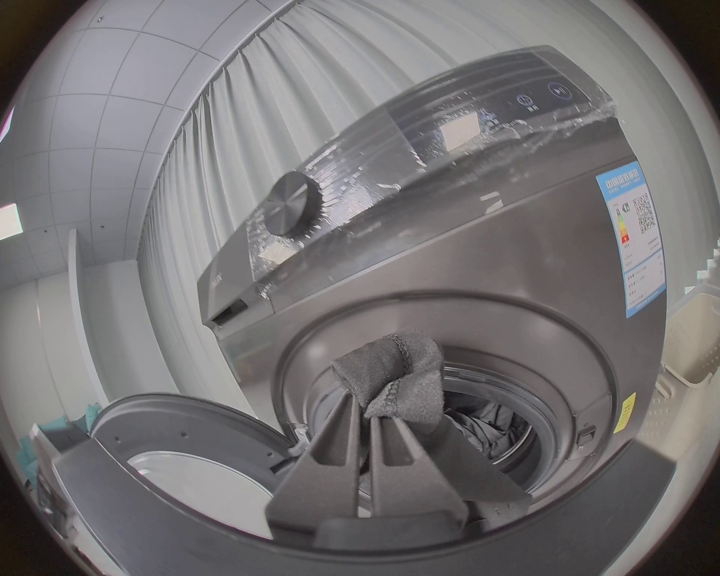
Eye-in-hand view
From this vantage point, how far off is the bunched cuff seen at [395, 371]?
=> 9 cm
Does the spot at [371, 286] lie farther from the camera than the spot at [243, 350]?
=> No
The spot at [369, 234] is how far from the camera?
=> 14 cm
